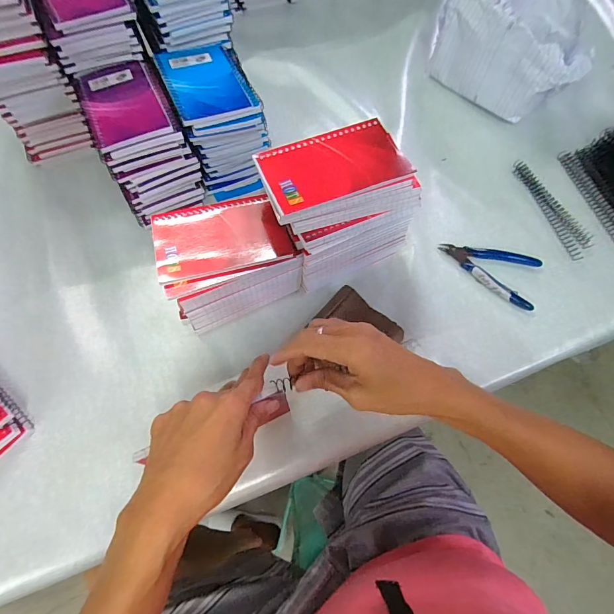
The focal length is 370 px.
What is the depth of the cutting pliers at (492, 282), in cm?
45.5
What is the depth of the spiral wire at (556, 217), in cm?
49.6
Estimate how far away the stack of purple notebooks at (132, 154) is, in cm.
47.7
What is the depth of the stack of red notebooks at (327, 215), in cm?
40.6
